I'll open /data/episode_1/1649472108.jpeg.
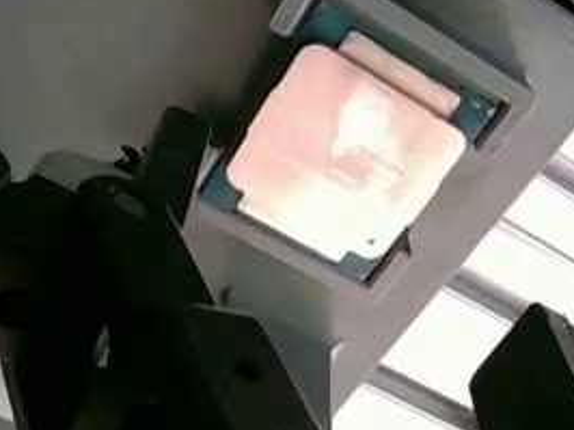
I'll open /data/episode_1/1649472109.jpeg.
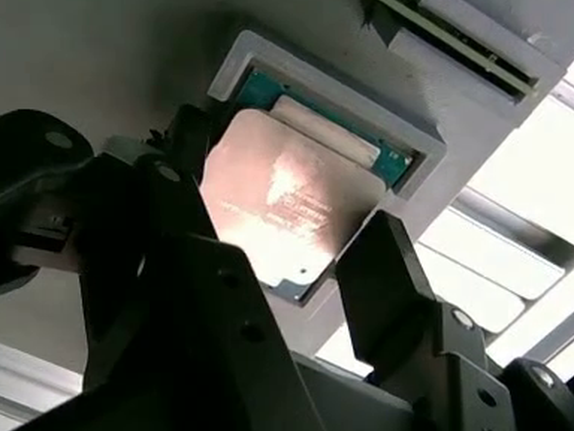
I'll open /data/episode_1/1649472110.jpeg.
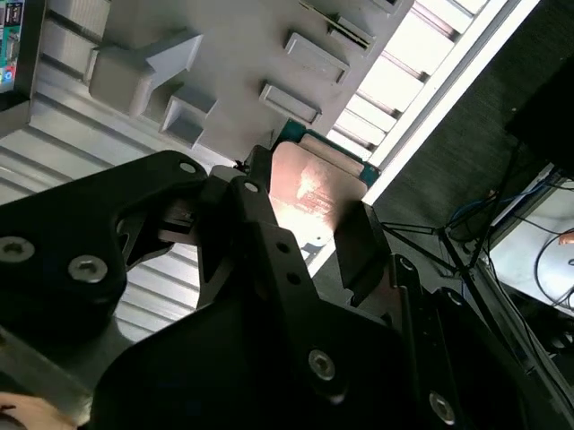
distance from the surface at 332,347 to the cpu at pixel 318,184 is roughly 88 millimetres
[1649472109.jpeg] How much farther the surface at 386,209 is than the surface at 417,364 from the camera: 57 millimetres.
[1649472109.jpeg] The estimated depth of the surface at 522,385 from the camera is 109 millimetres.
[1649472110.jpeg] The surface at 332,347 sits 66 millimetres from the camera.
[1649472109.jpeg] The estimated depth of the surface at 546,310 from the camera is 200 millimetres.
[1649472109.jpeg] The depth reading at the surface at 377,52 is 145 millimetres.
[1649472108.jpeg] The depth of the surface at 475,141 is 193 millimetres.
